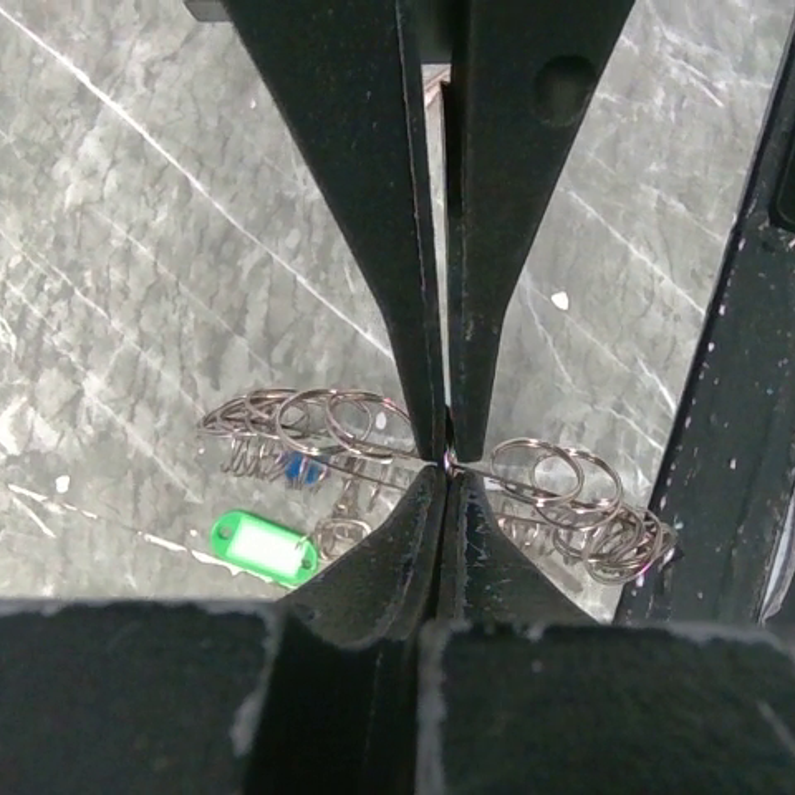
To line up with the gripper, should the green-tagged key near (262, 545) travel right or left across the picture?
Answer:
right
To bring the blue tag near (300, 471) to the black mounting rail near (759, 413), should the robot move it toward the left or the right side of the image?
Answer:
right
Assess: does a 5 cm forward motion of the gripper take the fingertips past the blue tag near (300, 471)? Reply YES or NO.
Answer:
NO
